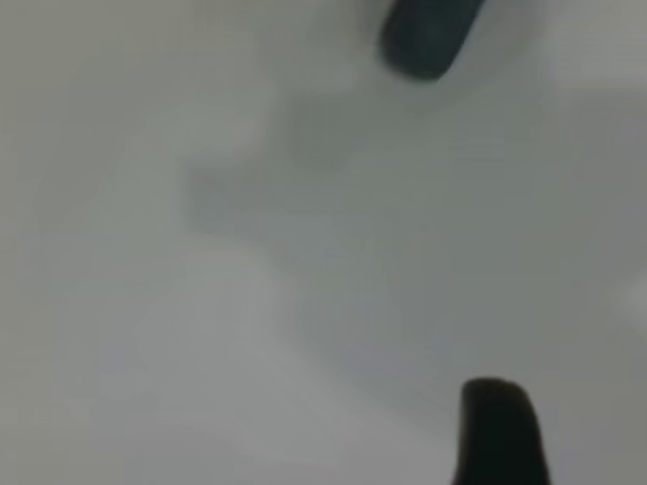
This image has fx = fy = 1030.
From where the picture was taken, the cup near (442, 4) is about 0.271 m away.
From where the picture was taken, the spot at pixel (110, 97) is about 0.307 m away.
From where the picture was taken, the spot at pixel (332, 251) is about 0.316 m away.
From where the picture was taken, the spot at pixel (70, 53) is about 0.304 m away.
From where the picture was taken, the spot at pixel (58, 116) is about 0.311 m away.
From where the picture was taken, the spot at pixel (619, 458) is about 0.329 m away.
